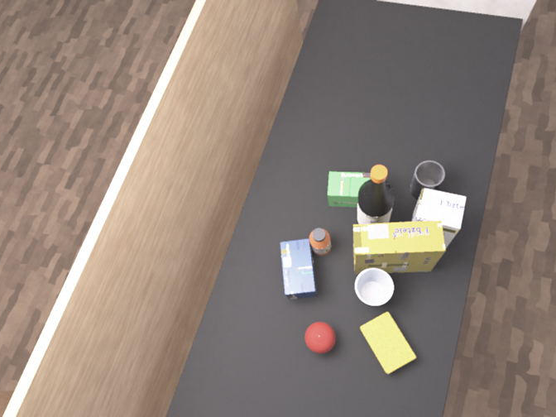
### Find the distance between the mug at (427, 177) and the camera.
1.140 m

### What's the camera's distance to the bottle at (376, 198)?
0.917 m

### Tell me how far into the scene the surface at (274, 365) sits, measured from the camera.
1.049 m

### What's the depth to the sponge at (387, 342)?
0.999 m

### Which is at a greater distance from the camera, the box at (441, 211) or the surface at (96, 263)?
the box at (441, 211)

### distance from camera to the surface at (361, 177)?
1.094 m

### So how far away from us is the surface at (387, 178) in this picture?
1.164 m

